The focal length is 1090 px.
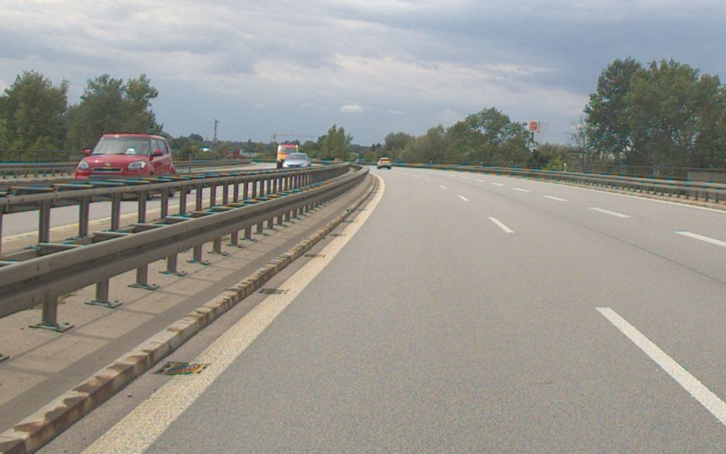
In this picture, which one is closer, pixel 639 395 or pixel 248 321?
pixel 639 395

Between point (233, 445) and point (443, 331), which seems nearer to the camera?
point (233, 445)

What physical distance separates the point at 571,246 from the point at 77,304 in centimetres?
1072

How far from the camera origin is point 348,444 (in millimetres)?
5910

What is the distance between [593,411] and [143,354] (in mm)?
3348

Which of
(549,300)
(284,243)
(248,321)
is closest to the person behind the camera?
(248,321)

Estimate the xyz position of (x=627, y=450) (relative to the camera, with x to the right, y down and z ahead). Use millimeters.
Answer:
(1377, 1106, 5630)

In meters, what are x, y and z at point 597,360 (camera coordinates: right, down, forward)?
(1.75, 0.96, 8.10)

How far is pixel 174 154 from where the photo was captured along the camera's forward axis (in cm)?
2971

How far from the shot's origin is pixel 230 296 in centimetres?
1127

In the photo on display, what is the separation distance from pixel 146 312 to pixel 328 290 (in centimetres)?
326

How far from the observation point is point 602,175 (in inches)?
2251

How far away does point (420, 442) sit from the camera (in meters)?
5.91

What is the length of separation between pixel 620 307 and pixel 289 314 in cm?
335

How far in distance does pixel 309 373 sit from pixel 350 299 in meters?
4.08

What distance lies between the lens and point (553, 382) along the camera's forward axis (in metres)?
7.41

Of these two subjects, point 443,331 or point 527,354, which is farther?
point 443,331

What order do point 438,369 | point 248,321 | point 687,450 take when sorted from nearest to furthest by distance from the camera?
1. point 687,450
2. point 438,369
3. point 248,321

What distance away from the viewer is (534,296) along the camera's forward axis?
39.4ft

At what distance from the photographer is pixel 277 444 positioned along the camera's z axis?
5.85 metres

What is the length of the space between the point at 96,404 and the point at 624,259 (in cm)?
1093

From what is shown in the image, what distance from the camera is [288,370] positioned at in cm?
790

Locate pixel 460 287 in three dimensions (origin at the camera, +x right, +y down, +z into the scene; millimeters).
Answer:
(1160, 678, 12973)
